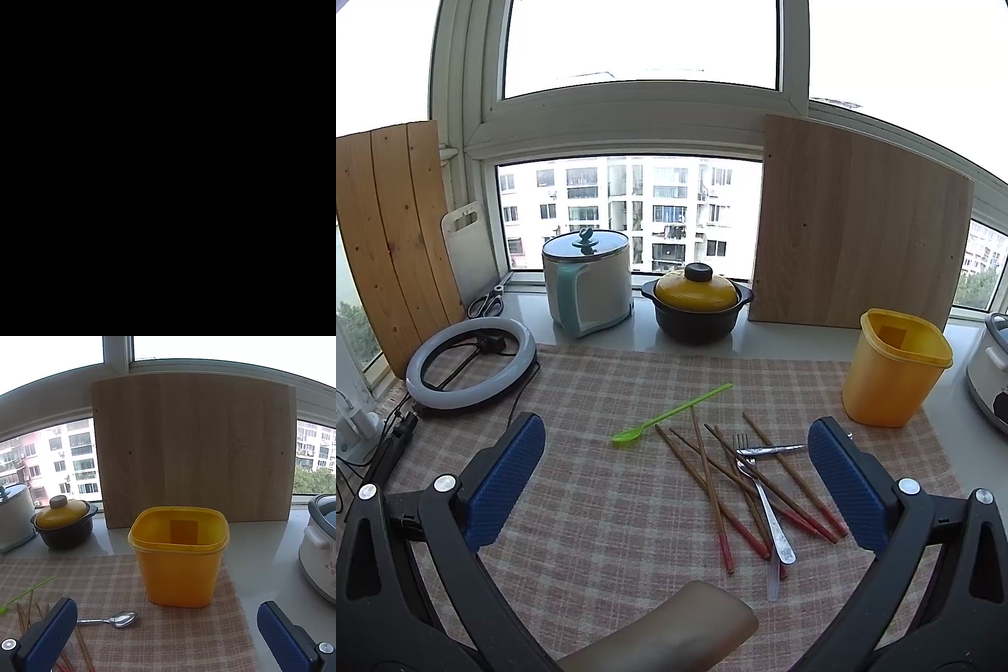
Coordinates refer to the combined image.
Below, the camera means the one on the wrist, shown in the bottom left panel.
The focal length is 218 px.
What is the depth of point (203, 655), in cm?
28.5
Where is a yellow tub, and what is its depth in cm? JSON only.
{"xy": [179, 558], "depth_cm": 29.1}
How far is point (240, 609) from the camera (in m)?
0.348
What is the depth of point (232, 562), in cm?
46.4
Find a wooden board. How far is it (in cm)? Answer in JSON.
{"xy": [195, 449], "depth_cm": 51.4}
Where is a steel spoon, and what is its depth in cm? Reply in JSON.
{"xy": [112, 620], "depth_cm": 33.6}
